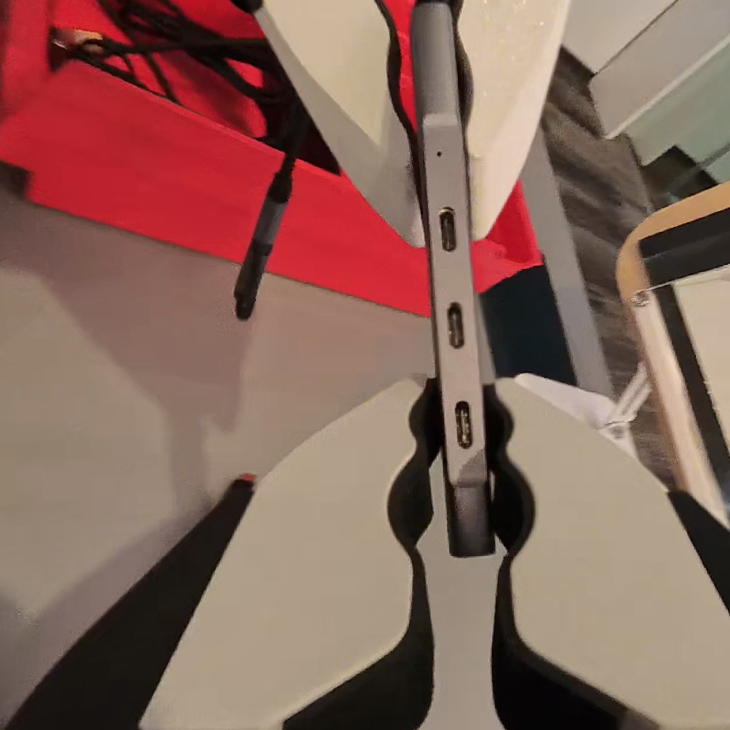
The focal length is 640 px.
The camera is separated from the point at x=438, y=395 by 4.9 inches.
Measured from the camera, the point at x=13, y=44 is 13.1 inches away.
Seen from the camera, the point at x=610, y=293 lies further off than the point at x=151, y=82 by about 78.7 inches.
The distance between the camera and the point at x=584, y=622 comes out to 2.7 inches.
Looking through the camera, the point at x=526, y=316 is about 22.9 inches away.
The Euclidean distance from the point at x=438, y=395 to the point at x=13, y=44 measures 11.9 inches.
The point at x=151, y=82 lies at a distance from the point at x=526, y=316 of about 13.3 inches.
